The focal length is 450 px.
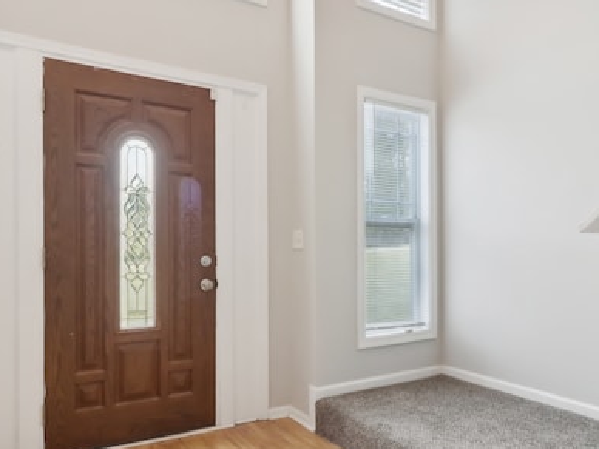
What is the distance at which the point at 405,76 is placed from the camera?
329 centimetres

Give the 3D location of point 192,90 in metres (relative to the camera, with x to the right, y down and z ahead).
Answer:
(-0.64, -0.79, 2.70)

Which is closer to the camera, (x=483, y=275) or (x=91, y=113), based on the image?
(x=91, y=113)

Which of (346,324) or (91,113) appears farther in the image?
(346,324)

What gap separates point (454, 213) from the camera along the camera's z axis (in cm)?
329

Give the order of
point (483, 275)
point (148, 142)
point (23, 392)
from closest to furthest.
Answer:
point (23, 392) < point (148, 142) < point (483, 275)

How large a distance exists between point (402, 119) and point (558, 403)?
2.06 metres

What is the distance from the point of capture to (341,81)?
299 centimetres

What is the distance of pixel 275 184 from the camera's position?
2951 mm

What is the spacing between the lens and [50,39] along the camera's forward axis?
232 centimetres

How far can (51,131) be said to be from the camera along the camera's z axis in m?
2.30

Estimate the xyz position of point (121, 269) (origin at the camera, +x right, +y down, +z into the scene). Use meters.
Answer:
(-1.00, 0.25, 2.45)

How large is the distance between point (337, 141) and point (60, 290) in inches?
72.6

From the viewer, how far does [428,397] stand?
2778mm

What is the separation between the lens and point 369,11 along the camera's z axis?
3.17m

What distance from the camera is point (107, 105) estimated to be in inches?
96.4

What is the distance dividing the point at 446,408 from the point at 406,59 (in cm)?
234

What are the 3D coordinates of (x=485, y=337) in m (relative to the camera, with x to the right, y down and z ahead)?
(1.24, 0.76, 3.03)

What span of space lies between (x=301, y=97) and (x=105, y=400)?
215 centimetres

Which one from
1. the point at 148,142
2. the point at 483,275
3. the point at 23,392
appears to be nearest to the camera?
the point at 23,392

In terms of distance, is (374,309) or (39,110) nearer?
(39,110)

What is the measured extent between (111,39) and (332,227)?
1660 millimetres

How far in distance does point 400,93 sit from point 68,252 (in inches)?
93.7
